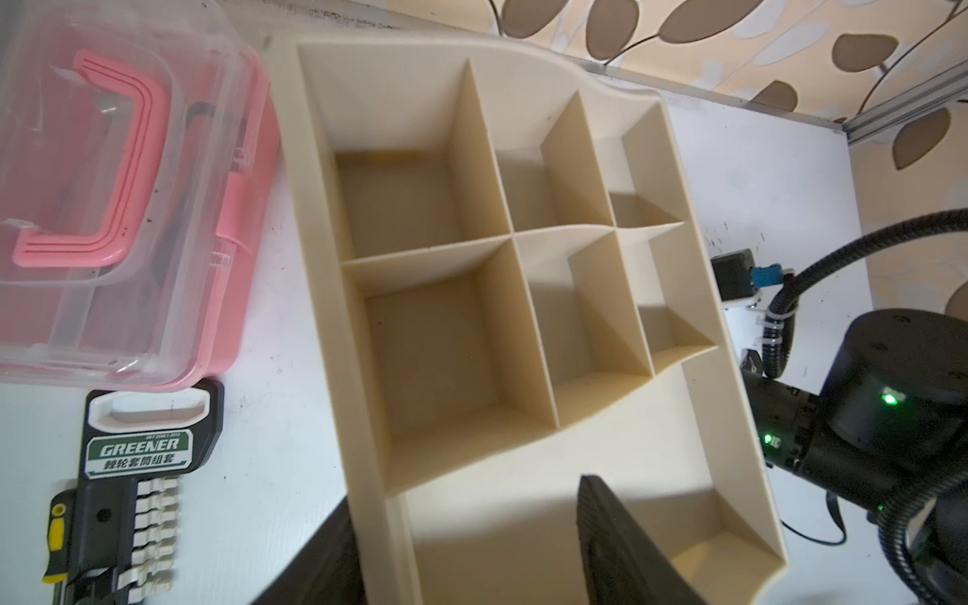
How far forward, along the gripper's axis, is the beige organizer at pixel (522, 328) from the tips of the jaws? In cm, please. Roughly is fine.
Around 3 cm forward.
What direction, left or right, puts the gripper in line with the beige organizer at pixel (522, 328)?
I'd say right.
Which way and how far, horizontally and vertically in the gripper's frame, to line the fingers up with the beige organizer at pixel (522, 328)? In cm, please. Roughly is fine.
The gripper should go 1 cm right and 3 cm up.
